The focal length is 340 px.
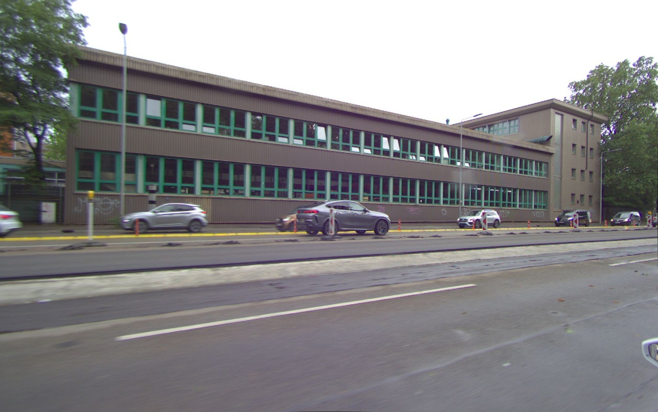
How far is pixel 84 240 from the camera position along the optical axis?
31.7 ft

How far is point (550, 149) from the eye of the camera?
48.0 metres

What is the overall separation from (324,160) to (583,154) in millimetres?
47752

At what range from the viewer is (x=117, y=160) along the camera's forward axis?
71.5 feet

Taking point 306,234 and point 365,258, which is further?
point 306,234

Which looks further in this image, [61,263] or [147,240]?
[147,240]

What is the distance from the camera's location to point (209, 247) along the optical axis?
907 cm

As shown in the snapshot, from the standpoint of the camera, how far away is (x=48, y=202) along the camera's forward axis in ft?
65.2

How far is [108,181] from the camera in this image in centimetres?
2162

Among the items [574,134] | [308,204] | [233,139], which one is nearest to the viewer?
[308,204]

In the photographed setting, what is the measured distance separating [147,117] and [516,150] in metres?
42.6

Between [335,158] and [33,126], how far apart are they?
2080 centimetres

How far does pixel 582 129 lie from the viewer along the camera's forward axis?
5338 centimetres

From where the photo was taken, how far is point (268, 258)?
8.46 m

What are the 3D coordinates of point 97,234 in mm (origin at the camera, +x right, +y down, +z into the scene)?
(-8192, 883, 11827)

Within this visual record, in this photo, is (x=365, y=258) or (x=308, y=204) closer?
(x=365, y=258)

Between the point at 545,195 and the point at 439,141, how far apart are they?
2239cm

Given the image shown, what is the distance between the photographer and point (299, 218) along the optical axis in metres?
14.6

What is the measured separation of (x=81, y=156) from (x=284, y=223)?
684 inches

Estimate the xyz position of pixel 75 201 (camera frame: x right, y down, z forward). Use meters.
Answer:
(-15.61, -0.41, 20.60)

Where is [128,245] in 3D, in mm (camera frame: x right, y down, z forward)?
(-5327, 924, 8860)

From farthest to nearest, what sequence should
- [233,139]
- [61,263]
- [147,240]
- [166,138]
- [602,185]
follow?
[602,185] → [233,139] → [166,138] → [147,240] → [61,263]

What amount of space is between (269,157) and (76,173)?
12510mm
